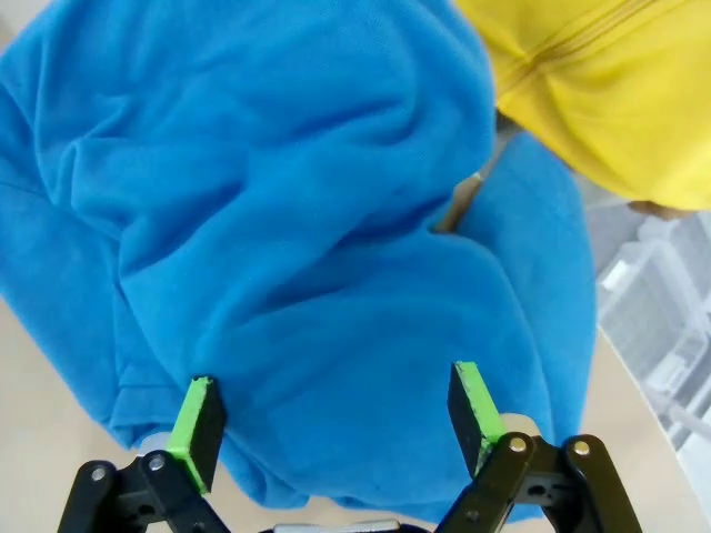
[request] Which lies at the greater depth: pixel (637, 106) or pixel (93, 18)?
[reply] Pixel (637, 106).
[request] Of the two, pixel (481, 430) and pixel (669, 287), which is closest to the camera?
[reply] Pixel (481, 430).
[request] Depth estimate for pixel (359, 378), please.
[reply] 5.6in.
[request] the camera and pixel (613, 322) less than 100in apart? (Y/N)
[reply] Y.
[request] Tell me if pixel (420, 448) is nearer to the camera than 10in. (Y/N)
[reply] Y.
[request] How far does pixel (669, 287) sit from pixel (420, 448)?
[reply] 55.4in.
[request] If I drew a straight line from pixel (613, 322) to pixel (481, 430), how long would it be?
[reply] 51.0in.
